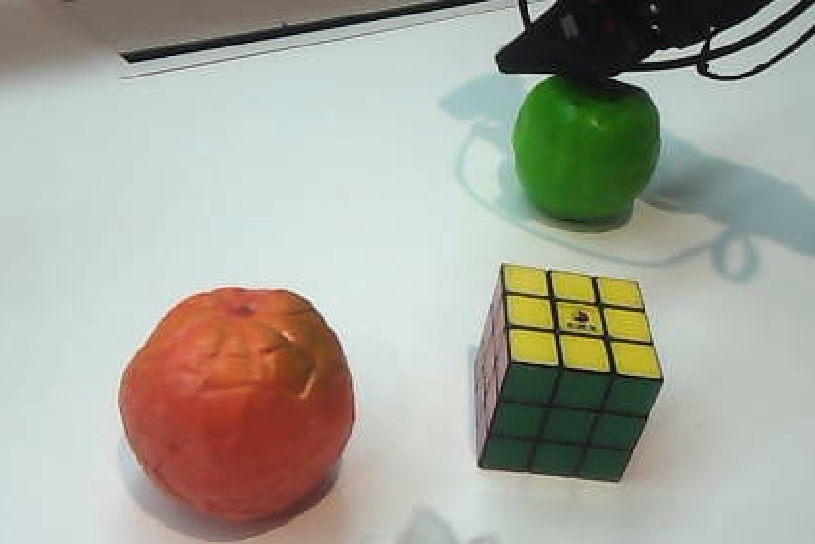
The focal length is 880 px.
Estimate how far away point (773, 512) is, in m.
0.350
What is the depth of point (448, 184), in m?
0.493
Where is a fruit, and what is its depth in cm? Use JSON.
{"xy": [237, 397], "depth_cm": 26.1}
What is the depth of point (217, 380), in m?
0.262
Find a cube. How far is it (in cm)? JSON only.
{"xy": [568, 364], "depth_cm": 30.9}
